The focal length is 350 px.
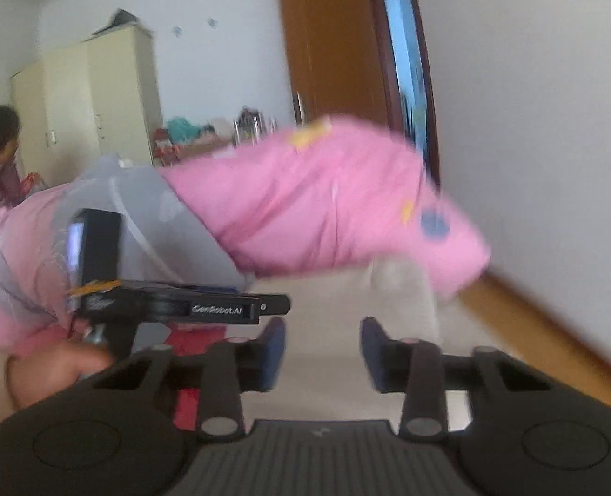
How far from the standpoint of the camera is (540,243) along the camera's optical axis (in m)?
1.085

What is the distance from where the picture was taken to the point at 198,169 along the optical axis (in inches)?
20.10

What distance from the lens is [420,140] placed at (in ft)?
8.392

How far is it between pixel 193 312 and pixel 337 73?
7.434 ft

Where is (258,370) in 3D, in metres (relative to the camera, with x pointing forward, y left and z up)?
(0.092, 0.013, -0.034)

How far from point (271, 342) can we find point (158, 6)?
2.878 metres

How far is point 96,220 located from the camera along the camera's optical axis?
0.250 meters

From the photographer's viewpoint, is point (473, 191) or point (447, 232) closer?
point (447, 232)

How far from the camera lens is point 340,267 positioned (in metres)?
0.486

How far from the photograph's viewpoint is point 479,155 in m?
1.371

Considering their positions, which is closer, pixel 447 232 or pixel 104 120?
pixel 447 232

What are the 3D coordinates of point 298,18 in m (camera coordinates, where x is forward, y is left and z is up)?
(1.896, 0.059, 1.479)

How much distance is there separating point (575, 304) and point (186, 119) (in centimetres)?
253.5

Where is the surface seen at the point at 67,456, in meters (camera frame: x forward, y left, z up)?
(0.042, 0.042, -0.036)

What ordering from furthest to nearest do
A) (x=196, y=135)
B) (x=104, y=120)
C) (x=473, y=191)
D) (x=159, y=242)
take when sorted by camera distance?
(x=196, y=135), (x=104, y=120), (x=473, y=191), (x=159, y=242)

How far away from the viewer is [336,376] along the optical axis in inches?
9.90

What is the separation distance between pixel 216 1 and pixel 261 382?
279.2 cm

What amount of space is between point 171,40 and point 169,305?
261.8 cm

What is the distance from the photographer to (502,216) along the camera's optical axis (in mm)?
1303

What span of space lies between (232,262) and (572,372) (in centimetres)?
113.0

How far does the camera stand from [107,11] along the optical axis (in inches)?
75.65

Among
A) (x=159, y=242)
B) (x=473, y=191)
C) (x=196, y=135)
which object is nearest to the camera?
(x=159, y=242)

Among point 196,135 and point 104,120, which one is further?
point 196,135
